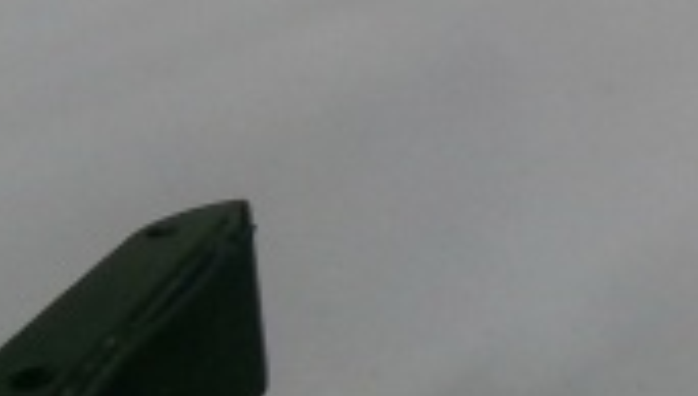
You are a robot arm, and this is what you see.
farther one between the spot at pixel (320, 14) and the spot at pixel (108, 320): the spot at pixel (320, 14)
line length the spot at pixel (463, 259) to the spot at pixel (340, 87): 4.8 centimetres
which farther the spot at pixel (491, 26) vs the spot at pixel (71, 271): the spot at pixel (491, 26)
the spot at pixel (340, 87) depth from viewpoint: 18.5 centimetres
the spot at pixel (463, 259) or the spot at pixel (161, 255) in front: the spot at pixel (161, 255)
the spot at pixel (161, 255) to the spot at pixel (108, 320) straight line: 1.2 centimetres
